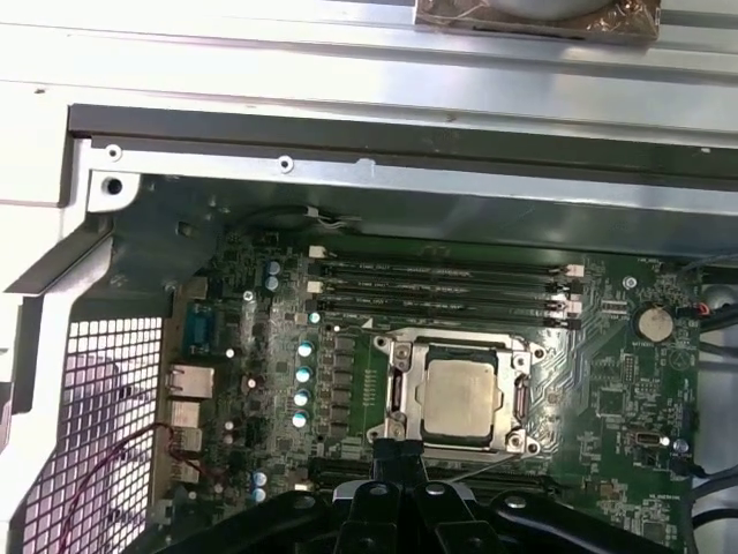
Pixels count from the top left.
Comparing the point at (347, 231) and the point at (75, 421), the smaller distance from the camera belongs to the point at (75, 421).
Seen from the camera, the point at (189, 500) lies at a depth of 26.7 cm.
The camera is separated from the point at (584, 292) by 27.4 cm.
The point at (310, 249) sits 26.1 cm from the camera.
